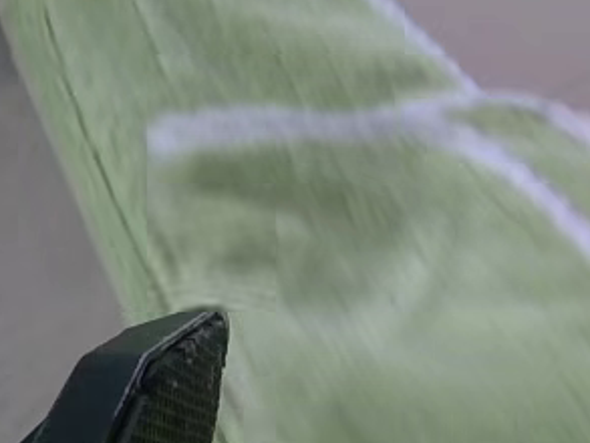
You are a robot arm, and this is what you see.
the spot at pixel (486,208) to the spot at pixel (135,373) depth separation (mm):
114
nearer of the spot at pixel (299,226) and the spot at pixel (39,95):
spot at pixel (299,226)
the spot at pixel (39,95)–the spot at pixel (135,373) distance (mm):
192
